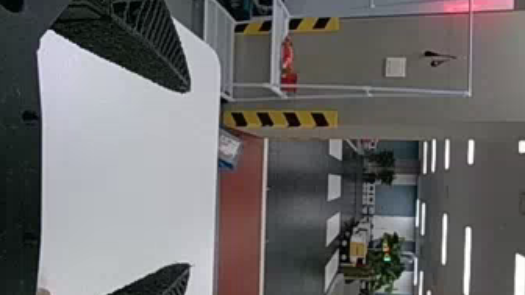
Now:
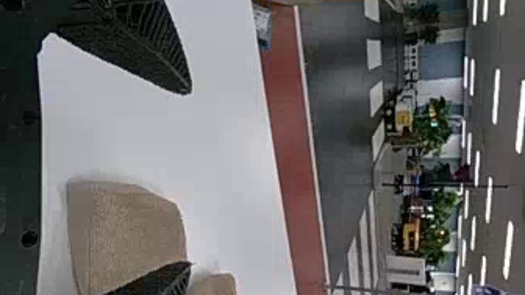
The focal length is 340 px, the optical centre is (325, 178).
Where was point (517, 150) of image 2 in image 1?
[465, 293]
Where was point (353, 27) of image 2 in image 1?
[317, 162]
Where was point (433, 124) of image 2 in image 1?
[386, 258]
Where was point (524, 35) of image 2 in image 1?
[465, 188]
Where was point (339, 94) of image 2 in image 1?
[297, 220]
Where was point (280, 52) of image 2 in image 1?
[244, 175]
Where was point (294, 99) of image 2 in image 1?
[251, 220]
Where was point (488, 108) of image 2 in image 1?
[437, 248]
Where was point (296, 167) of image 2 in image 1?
[240, 291]
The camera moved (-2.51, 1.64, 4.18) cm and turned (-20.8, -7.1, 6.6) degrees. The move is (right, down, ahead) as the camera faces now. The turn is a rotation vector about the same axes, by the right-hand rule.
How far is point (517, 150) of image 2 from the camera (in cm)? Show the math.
Match in image 1: (465, 293)
Lens distortion: small
With the camera's turn undone = (465, 293) rotated by (20.8, 7.1, -6.6) degrees = (515, 149)
Shift in x = 515 - 517 = -2 px, too small to triangulate
Depth: about 611.2 cm
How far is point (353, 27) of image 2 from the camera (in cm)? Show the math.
Match in image 1: (317, 162)
Lens distortion: small
With the camera's turn undone = (317, 162) rotated by (20.8, 7.1, -6.6) degrees = (351, 29)
Shift in x = 351 - 353 = -2 px, too small to triangulate
Depth: about 529.9 cm
